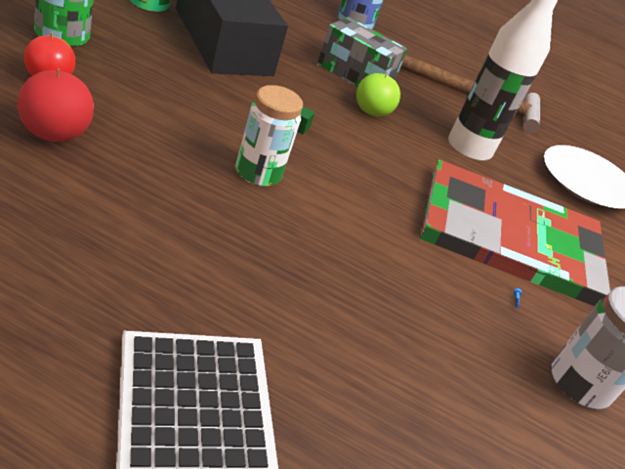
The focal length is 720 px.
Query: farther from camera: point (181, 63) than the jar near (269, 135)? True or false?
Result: true
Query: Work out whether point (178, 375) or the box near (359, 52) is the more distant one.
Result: the box near (359, 52)
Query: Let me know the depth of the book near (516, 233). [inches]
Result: about 37.2 inches
